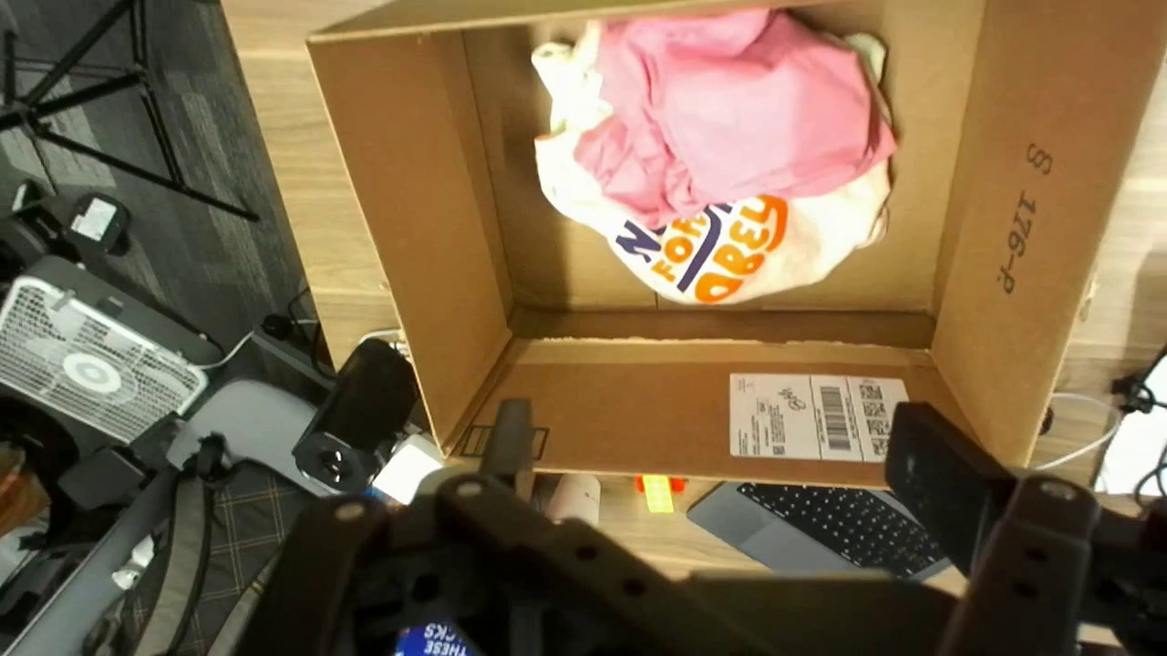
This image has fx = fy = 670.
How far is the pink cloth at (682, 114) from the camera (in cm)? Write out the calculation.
Real span: about 24.2 cm
Edges: (583, 135), (866, 77)
Span in the image = sqrt((866 - 583)^2 + (135 - 77)^2) = 289 px
Depth = focal length * real span / span in the image = 670 * 24.2 / 289 = 56.1 cm
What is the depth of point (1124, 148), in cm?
35.5
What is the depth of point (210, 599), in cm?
134.6
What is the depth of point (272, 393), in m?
1.327
